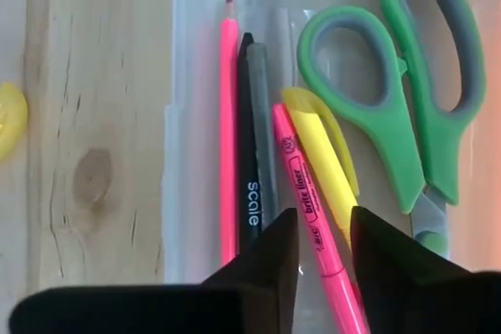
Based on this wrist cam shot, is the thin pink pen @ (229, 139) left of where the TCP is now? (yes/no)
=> Yes.
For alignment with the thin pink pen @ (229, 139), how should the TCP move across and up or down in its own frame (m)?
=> 0.039 m to the left, 0.022 m up.
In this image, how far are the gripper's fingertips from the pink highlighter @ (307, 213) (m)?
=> 0.018 m.
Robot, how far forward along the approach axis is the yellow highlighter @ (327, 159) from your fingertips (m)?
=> 0.021 m.
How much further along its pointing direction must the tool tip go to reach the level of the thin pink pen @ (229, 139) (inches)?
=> 1.1 in.
